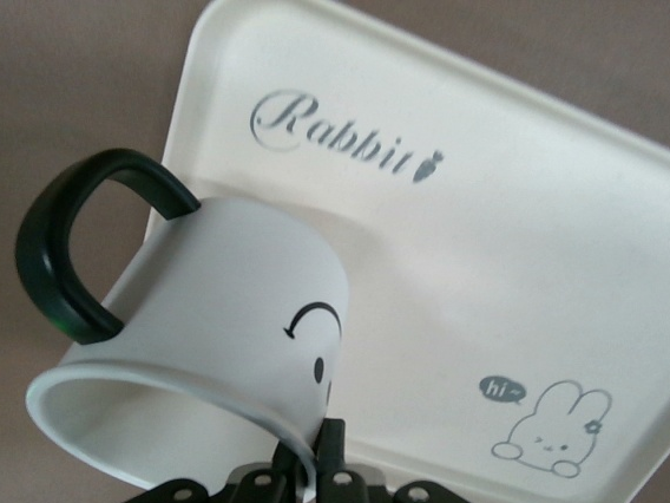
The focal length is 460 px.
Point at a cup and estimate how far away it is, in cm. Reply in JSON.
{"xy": [201, 365], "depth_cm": 13.5}
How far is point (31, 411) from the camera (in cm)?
14.8
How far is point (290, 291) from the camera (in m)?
0.170
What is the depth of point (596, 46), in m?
0.193
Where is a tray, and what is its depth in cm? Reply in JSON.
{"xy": [525, 247], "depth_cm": 22.4}
